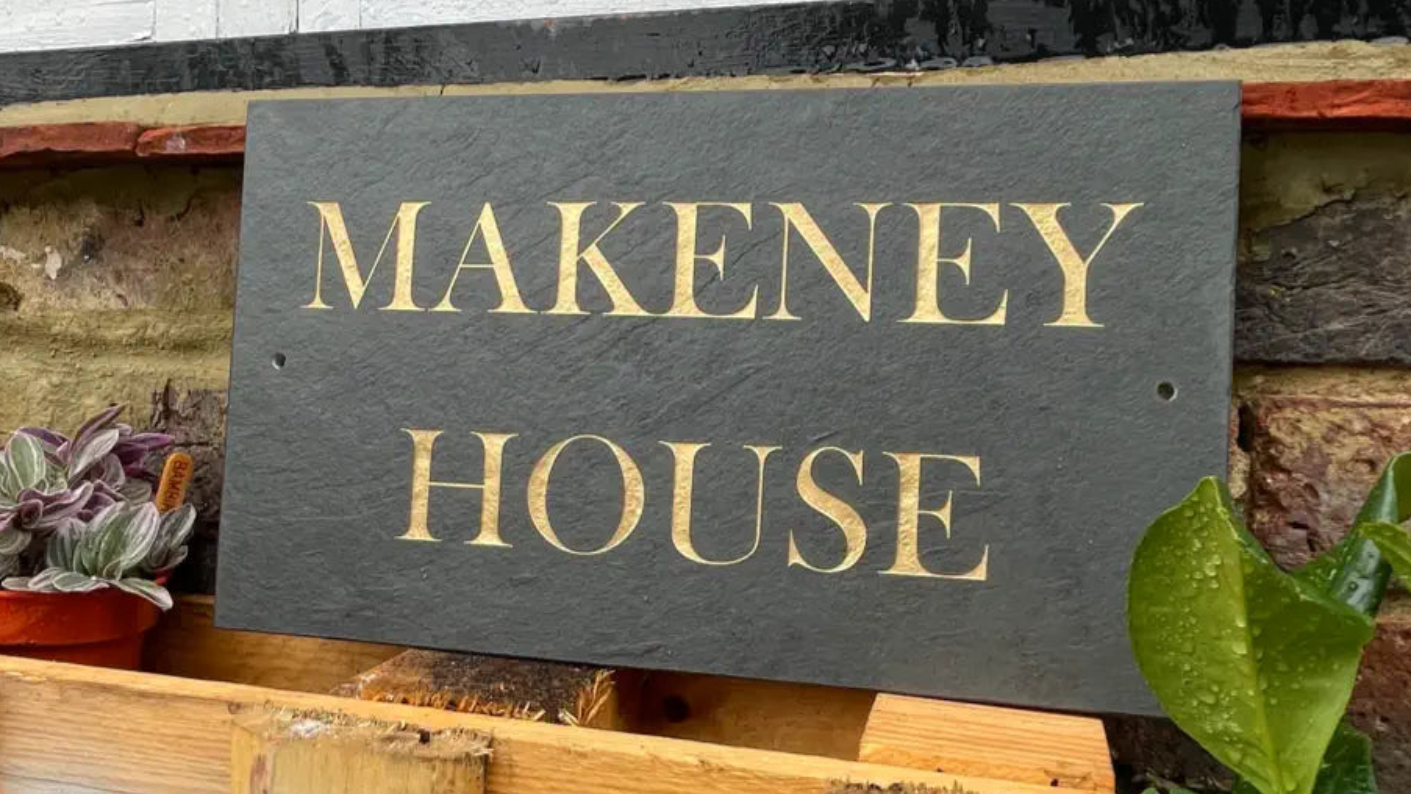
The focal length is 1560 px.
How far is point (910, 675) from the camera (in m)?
0.637
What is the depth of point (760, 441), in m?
0.665
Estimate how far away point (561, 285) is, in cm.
69.5
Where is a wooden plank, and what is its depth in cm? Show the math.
Location: (989, 743)
Edges: (866, 727), (1110, 760)
Apparent size = sqrt((1110 - 866)**2 + (760 - 727)**2) = 246 px
Physical size ~ 9.1 cm
Depth = focal length * physical size / apparent size = 1560 * 9.1 / 246 = 57.7 cm
